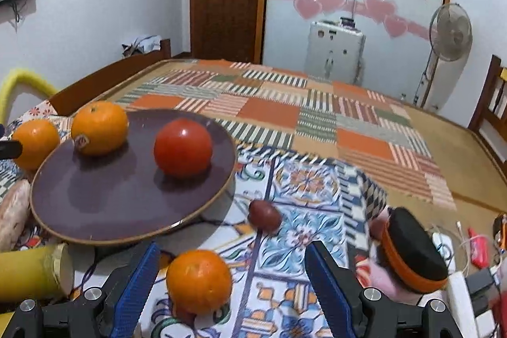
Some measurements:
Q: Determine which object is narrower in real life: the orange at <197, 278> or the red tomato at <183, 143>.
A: orange
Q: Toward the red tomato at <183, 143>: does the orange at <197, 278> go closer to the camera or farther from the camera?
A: farther
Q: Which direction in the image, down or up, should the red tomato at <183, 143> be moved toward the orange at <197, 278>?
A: down
